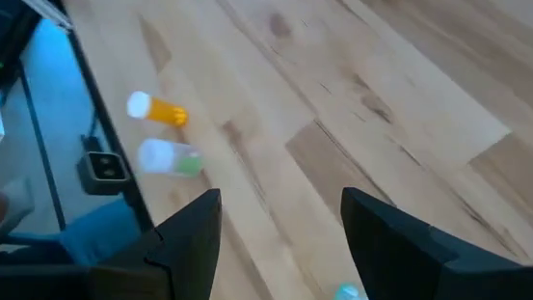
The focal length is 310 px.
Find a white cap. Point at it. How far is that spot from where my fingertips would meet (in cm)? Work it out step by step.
Where the fingertips would meet: at (285, 201), depth ≈ 10.9 cm
White cap: at (140, 102), depth ≈ 31.5 cm
Forward = object depth − fingertip depth = 31.5 − 10.9 = 20.6 cm
Right of the fingertips ≈ -12.7 cm
Down from the fingertips ≈ -6.4 cm
Distance = √(forward² + right² + down²) = √(20.6² + (-12.7)² + (-6.4)²) = 25.0 cm
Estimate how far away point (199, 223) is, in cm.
7.8
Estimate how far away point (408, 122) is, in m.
0.237
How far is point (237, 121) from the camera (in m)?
0.318
